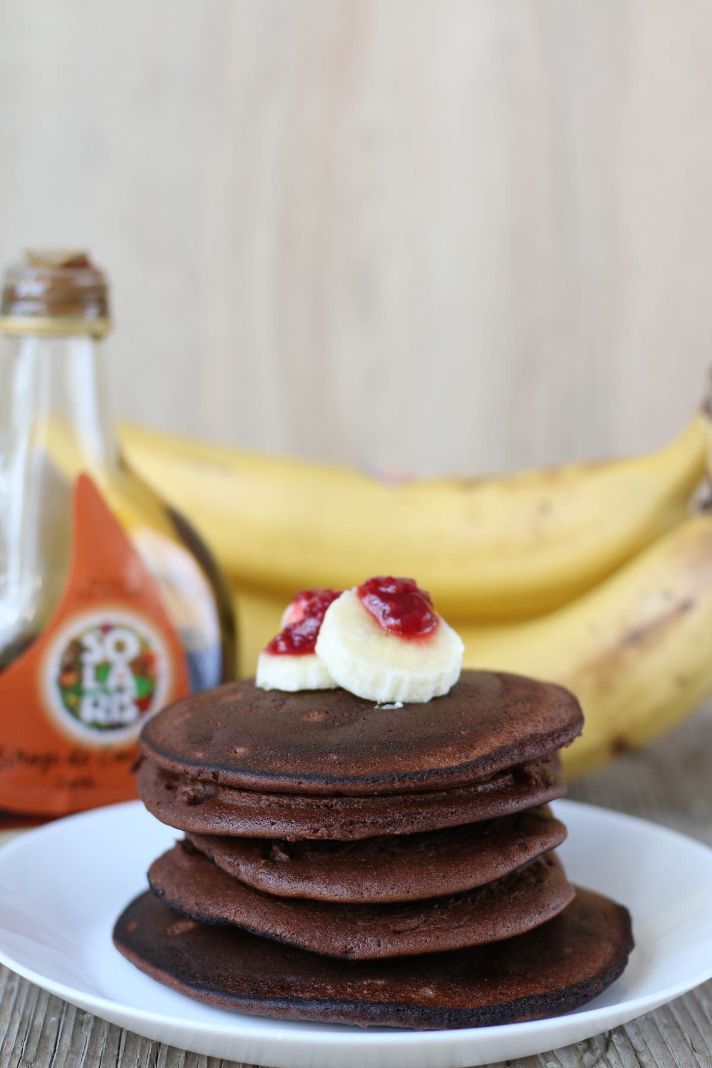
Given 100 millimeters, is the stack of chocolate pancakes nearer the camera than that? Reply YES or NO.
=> NO
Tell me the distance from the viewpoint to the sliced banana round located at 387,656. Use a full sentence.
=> The range from the camera to the sliced banana round located at 387,656 is 373 millimeters.
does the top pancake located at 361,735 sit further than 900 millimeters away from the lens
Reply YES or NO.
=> NO
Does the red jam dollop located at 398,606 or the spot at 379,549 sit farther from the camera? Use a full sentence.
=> Of the two, the red jam dollop located at 398,606 and the spot at 379,549, the farther is the spot at 379,549.
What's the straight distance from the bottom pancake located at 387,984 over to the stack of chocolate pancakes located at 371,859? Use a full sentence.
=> The straight-line distance between the bottom pancake located at 387,984 and the stack of chocolate pancakes located at 371,859 is 26 millimeters.
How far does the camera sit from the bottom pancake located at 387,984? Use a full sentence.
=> Relative to the camera, the bottom pancake located at 387,984 sits at a depth of 340 millimeters.
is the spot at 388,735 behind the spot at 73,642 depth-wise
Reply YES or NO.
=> NO
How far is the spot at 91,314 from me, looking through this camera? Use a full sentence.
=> The spot at 91,314 has a depth from the camera of 477 millimeters.
